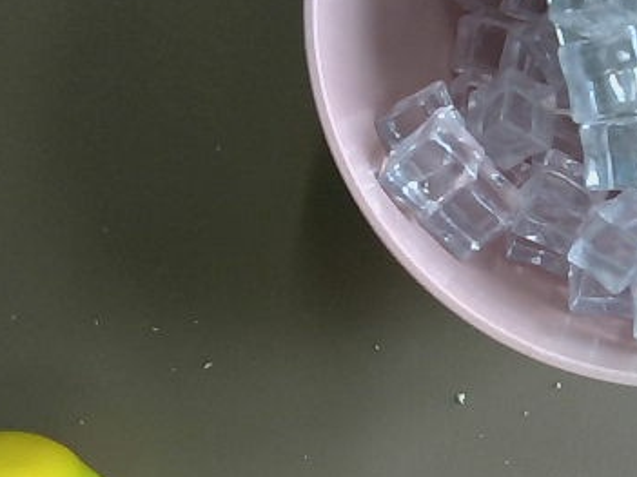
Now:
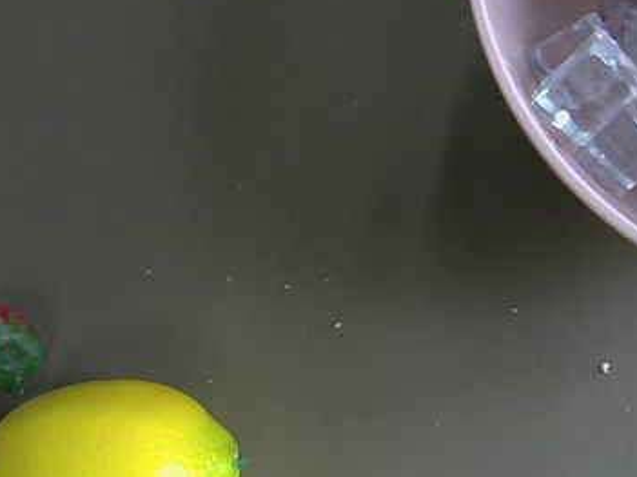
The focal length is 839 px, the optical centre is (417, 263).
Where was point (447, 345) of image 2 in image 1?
[314, 381]
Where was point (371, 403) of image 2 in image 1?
[242, 438]
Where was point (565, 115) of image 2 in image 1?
[414, 185]
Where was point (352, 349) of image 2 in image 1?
[223, 387]
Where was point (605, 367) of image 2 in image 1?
[461, 398]
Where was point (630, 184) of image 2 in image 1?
[475, 245]
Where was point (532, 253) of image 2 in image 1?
[393, 292]
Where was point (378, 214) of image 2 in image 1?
[244, 257]
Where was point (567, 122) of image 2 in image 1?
[416, 191]
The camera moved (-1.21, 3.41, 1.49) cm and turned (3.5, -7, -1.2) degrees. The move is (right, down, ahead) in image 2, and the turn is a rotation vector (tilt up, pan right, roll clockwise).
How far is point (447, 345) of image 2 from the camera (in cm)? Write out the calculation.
Same point in image 1: (314, 381)
Lens distortion: small
With the camera's turn undone = (314, 381) rotated by (-3.5, 7, 1.2) degrees = (414, 432)
Parallax in y = 432 - 345 = 87 px
Pixels from centre = 432 - 263 = 169 px
Depth = (focal length * move down - pixels from centre * move ahead) / parallax = (839 * 3.41 - 169 * 1.49) / 87 = (2860.99 - 251.81) / 87 = 2609.18 / 87 = 30.0 cm
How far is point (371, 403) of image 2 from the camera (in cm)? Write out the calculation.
Same point in image 1: (242, 438)
Lens distortion: small
With the camera's turn undone = (242, 438) rotated by (-3.5, 7, 1.2) degrees = (341, 486)
Parallax in y = 486 - 403 = 83 px
Pixels from centre = 486 - 263 = 223 px
Depth = (focal length * move down - pixels from centre * move ahead) / parallax = (839 * 3.41 - 223 * 1.49) / 83 = (2860.99 - 332.27) / 83 = 2528.72 / 83 = 30.5 cm
